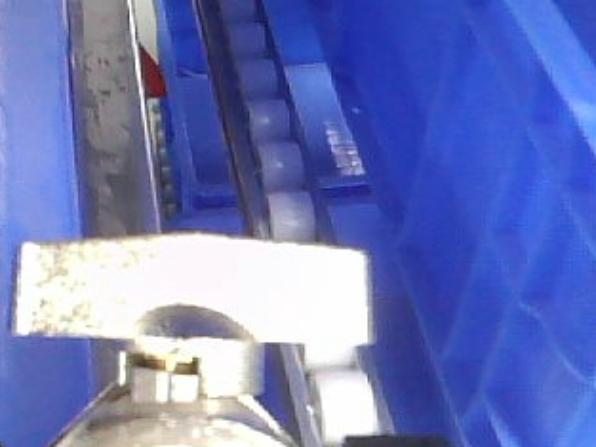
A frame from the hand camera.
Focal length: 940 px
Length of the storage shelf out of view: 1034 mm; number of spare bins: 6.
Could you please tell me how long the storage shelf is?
The storage shelf is 1034 mm long.
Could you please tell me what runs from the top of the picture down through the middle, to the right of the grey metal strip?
It is a narrow rail holding a row of whitish rollers.
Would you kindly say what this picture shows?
It shows a shiny metal gripper part in front of a row of pale rollers in a rail, with blue plastic surfaces around them.
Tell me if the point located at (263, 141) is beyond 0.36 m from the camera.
Yes.
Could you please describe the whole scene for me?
A bright, overexposed metal piece with a curved notch sits in the lower left foreground. Behind it, a rail of white rollers and a grey metal strip run away from the camera. Blue plastic walls and surfaces fill most of the rest of the view, and a small red patch shows near the upper left.
